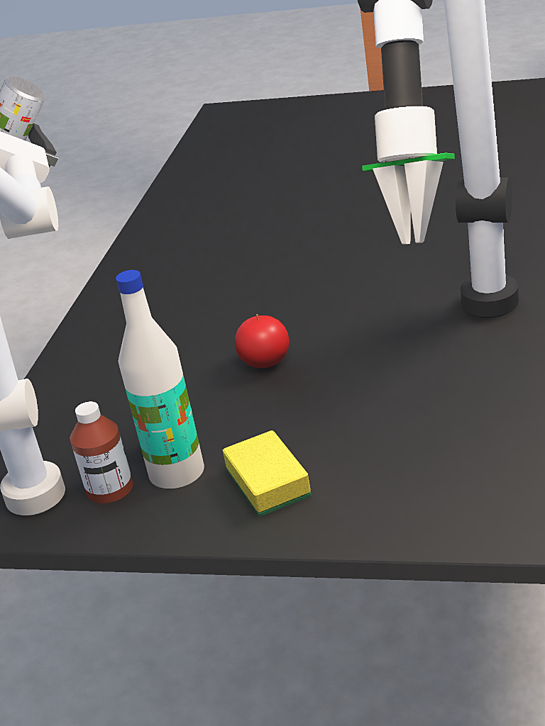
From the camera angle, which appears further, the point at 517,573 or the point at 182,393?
the point at 182,393

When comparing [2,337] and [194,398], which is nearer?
[2,337]

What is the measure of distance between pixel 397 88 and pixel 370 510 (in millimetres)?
514

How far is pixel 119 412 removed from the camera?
5.566ft

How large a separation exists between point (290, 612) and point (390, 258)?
0.752 metres

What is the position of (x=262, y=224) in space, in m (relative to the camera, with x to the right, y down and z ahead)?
(-0.019, -0.259, 2.158)

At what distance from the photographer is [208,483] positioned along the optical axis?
1522mm

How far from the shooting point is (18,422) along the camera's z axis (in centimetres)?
145.1

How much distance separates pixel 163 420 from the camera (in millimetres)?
1466

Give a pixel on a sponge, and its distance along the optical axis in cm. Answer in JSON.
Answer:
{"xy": [267, 473], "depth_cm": 146.1}

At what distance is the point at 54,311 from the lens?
347.1cm

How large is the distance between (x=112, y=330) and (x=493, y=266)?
0.628 m

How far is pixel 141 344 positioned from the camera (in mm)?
1420

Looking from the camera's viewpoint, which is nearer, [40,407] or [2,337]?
[2,337]

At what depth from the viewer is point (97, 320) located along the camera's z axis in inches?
76.39

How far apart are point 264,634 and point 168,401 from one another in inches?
36.07

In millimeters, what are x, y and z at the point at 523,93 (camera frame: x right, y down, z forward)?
(546, -588, 2512)

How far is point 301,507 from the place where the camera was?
1.452 meters
